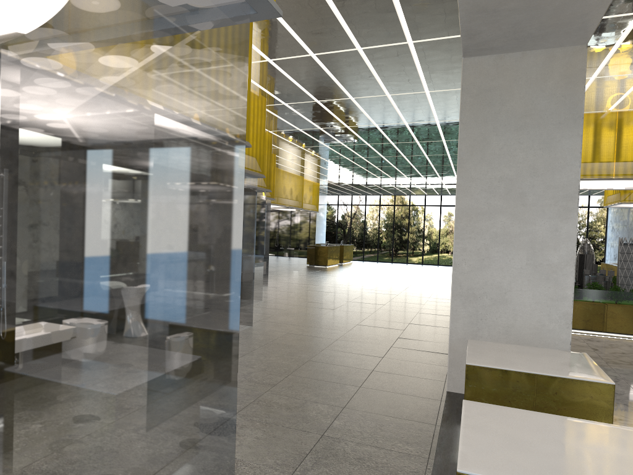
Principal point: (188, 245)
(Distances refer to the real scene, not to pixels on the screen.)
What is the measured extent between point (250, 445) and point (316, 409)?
1733mm

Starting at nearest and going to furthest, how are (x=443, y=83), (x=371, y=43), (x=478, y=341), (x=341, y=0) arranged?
(x=478, y=341)
(x=341, y=0)
(x=371, y=43)
(x=443, y=83)

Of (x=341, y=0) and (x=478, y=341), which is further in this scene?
(x=341, y=0)

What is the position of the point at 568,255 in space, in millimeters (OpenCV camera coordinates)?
(5607, 141, 7784)

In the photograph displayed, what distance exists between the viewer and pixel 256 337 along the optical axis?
12.3 meters

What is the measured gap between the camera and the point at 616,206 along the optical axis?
2469 centimetres

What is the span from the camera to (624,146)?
1363cm

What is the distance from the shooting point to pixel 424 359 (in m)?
10.8

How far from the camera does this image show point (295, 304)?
59.2 ft

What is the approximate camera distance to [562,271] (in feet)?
25.7

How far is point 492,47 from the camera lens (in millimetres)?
7909

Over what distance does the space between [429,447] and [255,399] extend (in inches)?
96.1

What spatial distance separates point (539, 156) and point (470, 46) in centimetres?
194

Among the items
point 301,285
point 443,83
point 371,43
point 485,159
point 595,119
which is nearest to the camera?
point 485,159

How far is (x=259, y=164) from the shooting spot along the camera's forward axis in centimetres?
1332

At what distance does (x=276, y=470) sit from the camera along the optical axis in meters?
5.55

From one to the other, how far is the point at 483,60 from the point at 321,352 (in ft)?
20.0

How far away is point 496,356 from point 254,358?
4.89 m

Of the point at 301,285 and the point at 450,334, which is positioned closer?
the point at 450,334

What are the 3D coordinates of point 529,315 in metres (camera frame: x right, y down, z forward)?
(5.19, 1.06, 8.03)

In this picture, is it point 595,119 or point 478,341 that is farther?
point 595,119

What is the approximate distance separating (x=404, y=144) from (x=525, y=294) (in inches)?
509

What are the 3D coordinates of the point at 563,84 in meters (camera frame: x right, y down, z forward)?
(5.54, -2.38, 7.78)
